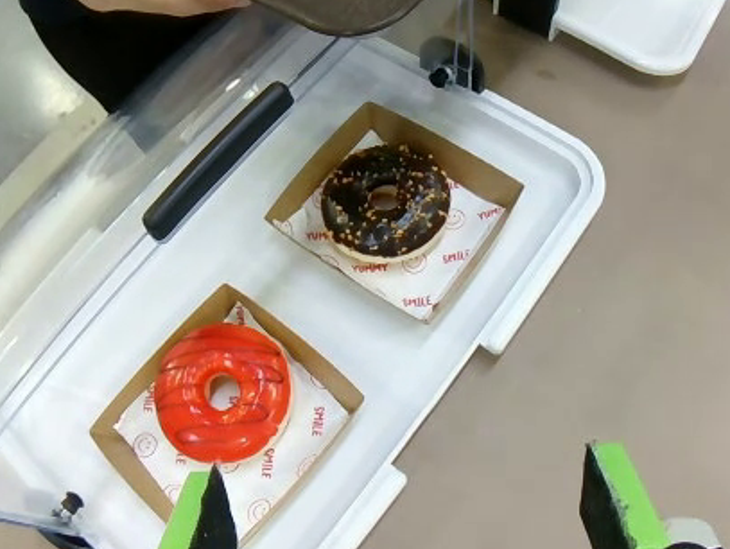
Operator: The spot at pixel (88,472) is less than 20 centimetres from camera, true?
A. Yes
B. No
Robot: B
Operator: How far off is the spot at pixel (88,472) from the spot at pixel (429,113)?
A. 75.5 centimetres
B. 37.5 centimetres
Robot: B
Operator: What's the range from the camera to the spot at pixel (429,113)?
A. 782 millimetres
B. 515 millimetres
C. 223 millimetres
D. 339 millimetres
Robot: B
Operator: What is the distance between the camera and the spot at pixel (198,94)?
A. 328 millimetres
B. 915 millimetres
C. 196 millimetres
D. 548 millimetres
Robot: A
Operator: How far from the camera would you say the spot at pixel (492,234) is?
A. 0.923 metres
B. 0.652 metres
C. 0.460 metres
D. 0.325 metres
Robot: C
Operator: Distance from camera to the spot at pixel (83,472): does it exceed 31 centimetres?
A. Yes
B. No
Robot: A
